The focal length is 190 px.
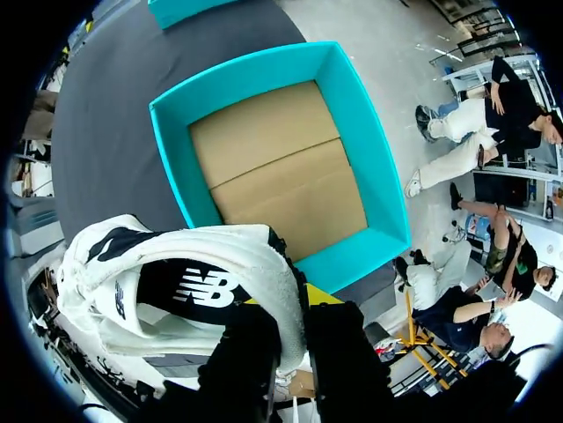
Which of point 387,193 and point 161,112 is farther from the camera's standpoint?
point 387,193

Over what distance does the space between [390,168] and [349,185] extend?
0.428 ft

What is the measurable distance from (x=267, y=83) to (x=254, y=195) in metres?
0.218

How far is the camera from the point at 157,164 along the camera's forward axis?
296 mm

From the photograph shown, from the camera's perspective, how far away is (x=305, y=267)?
35.5cm

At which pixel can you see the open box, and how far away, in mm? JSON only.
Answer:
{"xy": [168, 142], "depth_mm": 196}

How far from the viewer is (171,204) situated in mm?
319

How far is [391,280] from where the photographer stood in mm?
462

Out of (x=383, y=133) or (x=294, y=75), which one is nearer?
(x=383, y=133)

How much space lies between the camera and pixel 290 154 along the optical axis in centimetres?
34.3

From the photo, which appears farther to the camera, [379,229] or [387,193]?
[379,229]

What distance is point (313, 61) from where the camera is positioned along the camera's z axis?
23.8 centimetres

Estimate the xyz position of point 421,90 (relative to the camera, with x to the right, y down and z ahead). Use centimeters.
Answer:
(124.7, -124.9, 117.7)

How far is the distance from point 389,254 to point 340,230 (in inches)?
5.19

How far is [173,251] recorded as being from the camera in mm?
82

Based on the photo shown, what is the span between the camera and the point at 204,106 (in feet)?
0.837

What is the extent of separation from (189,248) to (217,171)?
0.913ft

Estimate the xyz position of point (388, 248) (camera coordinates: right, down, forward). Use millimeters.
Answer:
(163, 56, 293)
